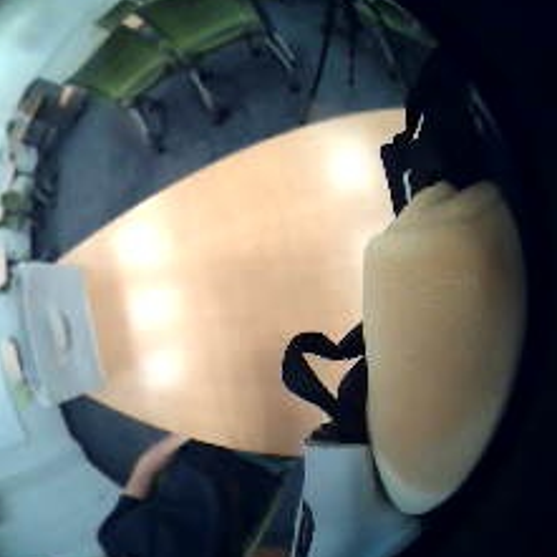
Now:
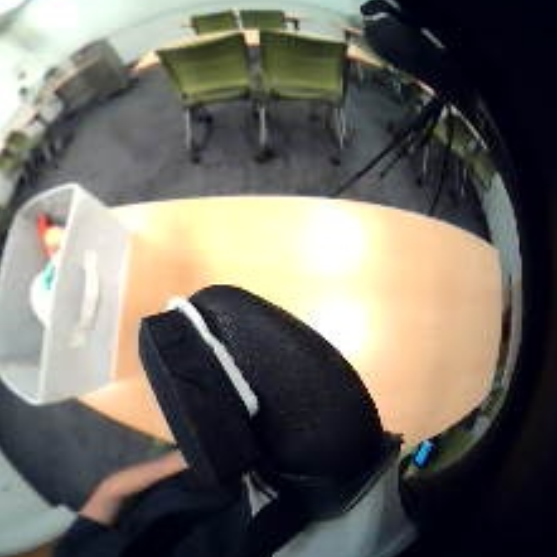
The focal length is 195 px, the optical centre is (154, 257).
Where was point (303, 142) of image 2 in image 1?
[254, 83]
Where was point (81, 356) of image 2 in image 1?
[68, 369]
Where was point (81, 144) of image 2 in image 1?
[67, 176]
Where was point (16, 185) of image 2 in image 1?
[30, 234]
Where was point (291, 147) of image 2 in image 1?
[244, 94]
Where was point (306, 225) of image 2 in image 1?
[189, 218]
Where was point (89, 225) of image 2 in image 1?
[44, 283]
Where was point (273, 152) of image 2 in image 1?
[228, 108]
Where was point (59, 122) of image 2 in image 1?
[40, 166]
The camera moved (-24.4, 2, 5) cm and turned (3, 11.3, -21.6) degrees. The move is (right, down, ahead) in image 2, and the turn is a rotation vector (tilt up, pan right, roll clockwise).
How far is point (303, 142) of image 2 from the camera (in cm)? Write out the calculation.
Match in image 1: (254, 83)
Lens distortion: too large to triangulate
Depth by eye ≈ 102.4 cm
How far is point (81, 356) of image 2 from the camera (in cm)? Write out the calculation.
Match in image 1: (68, 369)
Lens distortion: too large to triangulate
Depth by eye ≈ 27.8 cm
